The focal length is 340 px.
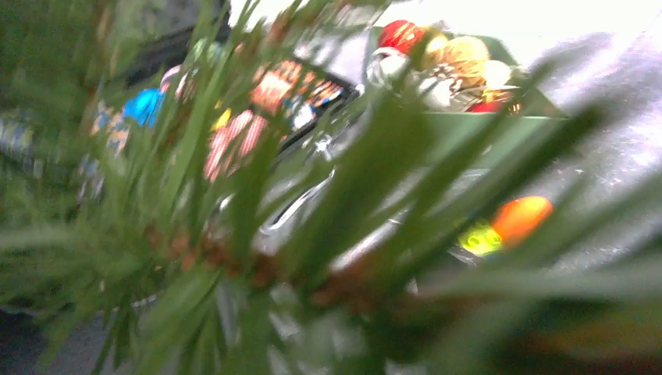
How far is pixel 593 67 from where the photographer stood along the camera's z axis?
541 millimetres

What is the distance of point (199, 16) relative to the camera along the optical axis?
39.4 centimetres

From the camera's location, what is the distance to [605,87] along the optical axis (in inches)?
19.82

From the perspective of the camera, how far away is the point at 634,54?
0.595 m
